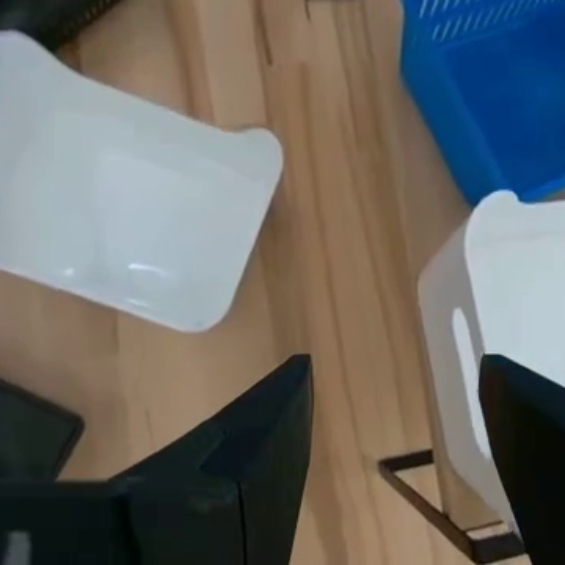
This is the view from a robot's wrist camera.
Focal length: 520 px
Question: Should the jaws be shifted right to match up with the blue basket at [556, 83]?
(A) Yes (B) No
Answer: (A)

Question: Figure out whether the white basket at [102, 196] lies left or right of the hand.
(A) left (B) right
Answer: (A)

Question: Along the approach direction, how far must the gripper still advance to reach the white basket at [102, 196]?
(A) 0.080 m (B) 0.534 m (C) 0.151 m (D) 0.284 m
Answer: (D)

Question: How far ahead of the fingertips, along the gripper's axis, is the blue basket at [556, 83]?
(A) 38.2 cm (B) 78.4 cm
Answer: (A)

